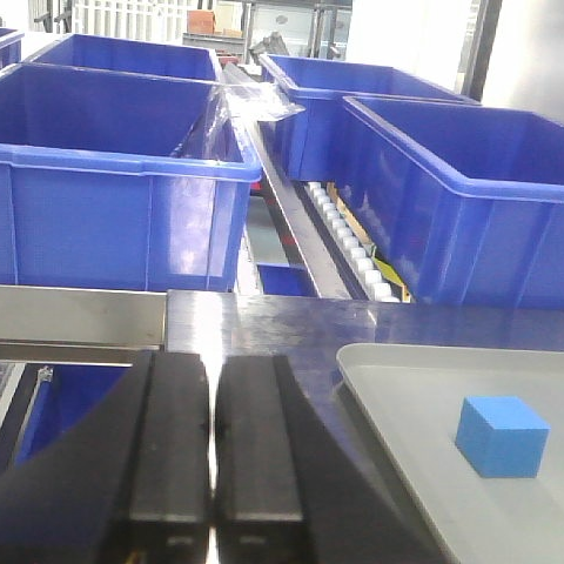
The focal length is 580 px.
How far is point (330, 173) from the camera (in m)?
1.048
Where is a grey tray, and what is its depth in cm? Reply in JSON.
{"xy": [409, 388], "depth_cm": 43.4}
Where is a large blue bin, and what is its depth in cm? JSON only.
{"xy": [310, 146], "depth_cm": 103.4}
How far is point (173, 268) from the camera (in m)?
0.609
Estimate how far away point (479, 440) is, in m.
0.345
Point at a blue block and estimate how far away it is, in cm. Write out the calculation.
Location: (501, 437)
Opposite edges: (502, 396), (502, 476)
Apparent size = 476 - 396 = 80 px
Actual size: about 4.6 cm
Distance = focal length * actual size / apparent size = 580 * 4.6 / 80 = 33.4 cm
